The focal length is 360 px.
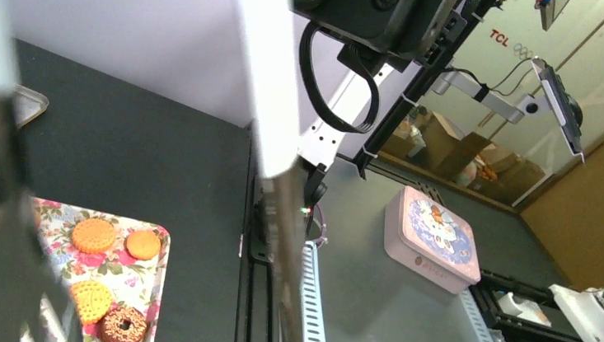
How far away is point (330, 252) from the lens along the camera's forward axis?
625mm

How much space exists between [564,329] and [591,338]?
0.053 m

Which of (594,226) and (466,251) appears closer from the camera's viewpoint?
(466,251)

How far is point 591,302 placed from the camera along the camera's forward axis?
80.7cm

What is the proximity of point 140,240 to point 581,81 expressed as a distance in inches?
139.38

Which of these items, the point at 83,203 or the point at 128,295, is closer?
the point at 128,295

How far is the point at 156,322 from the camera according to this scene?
0.377 m

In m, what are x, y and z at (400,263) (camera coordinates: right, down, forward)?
(0.193, 0.180, 0.701)

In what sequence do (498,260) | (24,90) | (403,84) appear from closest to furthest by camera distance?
(24,90) < (403,84) < (498,260)

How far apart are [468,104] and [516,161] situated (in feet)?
2.684

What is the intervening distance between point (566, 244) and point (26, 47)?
3.751 m

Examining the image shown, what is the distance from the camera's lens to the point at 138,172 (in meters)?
0.546

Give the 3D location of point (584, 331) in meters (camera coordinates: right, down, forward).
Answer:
(0.612, 0.348, 0.776)

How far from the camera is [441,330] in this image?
0.615m

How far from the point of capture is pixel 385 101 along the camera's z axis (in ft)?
2.759

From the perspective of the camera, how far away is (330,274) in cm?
58.4

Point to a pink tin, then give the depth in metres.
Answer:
[432,241], 0.705 metres

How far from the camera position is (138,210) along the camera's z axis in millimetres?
493
